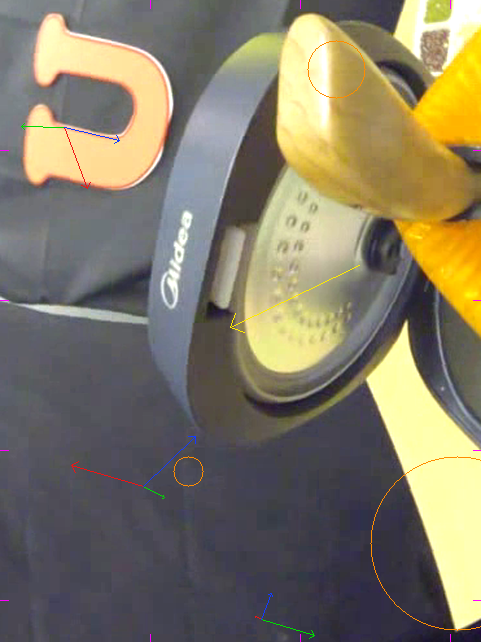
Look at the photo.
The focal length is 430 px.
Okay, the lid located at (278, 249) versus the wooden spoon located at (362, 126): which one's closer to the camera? wooden spoon
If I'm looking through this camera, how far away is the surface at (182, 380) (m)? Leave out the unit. 0.154
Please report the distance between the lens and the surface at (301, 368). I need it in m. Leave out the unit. 0.234
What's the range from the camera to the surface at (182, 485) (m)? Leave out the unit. 0.904
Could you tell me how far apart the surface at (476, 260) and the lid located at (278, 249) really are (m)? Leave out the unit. 0.106
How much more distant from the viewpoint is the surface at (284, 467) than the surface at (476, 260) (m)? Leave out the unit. 0.884
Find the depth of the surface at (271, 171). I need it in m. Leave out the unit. 0.126
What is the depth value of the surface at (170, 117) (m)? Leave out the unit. 0.657
